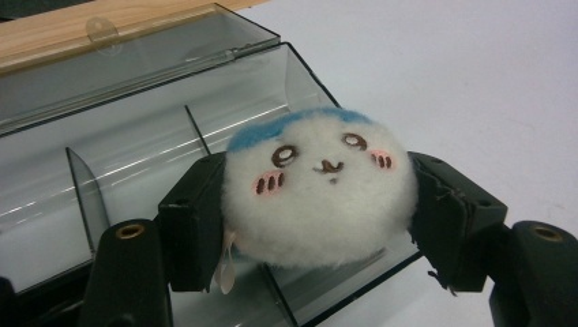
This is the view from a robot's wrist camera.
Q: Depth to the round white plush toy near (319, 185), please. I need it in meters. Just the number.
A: 0.07
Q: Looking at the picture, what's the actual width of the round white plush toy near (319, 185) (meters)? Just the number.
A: 0.05
